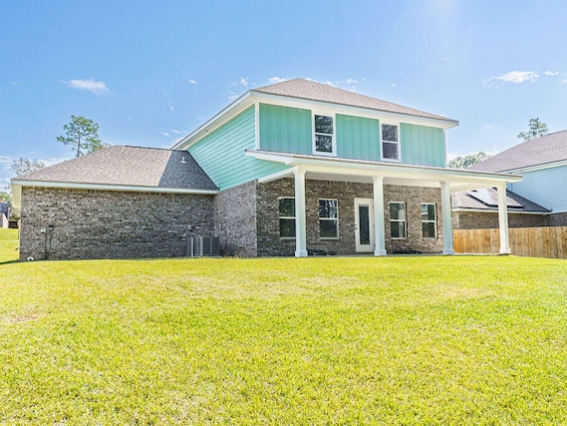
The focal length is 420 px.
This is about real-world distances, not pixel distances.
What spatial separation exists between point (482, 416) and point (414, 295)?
9.72ft

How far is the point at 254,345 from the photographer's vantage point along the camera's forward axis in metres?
3.77

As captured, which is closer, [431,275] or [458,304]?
[458,304]

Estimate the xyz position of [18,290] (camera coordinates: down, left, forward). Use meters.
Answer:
(1.12, 3.82, 5.96)

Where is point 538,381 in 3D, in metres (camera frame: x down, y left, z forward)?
(1.28, -1.94, 3.29)

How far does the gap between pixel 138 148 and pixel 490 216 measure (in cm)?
1666

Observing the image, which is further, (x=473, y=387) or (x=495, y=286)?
(x=495, y=286)

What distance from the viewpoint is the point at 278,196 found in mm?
13518

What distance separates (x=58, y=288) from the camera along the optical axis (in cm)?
611

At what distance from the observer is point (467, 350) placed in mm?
3811

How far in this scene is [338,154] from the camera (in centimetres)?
1459

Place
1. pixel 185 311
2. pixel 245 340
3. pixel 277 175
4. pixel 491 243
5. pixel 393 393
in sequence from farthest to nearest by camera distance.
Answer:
pixel 491 243, pixel 277 175, pixel 185 311, pixel 245 340, pixel 393 393

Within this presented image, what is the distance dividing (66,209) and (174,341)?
38.7ft

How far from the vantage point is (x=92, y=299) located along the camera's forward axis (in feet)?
17.4

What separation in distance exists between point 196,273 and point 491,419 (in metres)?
5.76

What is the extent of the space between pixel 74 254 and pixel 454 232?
49.2ft

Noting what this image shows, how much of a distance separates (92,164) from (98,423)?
1465cm

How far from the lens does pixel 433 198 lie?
17.3m

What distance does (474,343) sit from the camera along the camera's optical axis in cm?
398

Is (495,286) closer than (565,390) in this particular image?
No

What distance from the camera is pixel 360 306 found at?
16.8 ft

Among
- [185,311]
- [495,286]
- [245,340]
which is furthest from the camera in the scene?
[495,286]

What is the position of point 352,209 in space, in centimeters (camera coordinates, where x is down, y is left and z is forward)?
(-15, -249, 1544)
